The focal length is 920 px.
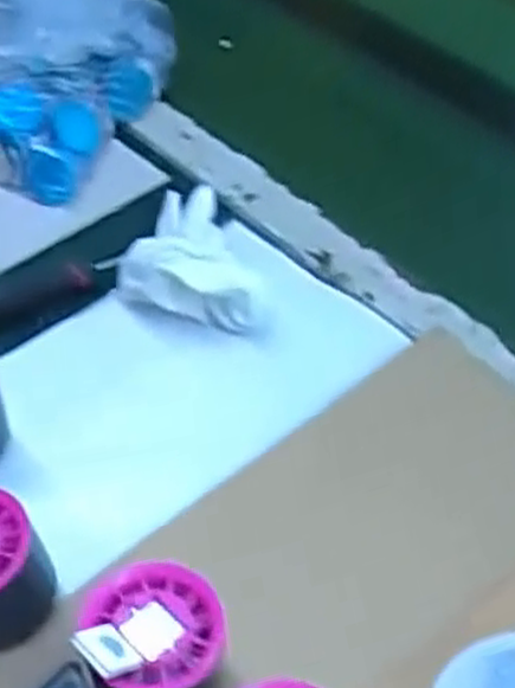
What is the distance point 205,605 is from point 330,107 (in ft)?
1.965

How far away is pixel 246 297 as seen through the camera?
19.92 inches

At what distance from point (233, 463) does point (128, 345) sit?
107 mm

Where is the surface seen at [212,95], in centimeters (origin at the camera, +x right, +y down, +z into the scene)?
(-4.1, -21.8, 85.1)

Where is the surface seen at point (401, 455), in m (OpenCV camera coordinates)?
(0.103, 0.080, 0.655)

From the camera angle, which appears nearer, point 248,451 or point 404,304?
point 248,451

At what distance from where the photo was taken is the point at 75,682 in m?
0.341

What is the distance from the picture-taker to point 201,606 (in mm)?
362

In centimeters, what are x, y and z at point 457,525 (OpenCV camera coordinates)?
(15.0, 13.6, 68.2)

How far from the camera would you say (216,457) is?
0.475 meters

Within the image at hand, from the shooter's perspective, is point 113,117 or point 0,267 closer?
point 0,267

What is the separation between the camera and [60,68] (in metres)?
0.642

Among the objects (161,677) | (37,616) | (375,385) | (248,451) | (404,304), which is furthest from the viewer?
(375,385)

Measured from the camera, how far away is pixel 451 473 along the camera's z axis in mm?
667

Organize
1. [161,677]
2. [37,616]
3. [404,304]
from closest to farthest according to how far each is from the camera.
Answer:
1. [161,677]
2. [37,616]
3. [404,304]

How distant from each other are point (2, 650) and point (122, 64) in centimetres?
41.9

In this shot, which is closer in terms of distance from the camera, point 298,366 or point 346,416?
point 298,366

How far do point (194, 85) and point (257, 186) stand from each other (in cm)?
24.8

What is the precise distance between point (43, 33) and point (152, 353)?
0.250 m

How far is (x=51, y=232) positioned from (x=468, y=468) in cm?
33.4

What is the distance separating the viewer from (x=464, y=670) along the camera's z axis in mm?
381

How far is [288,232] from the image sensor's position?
0.620 m

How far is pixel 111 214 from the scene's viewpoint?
0.609 meters
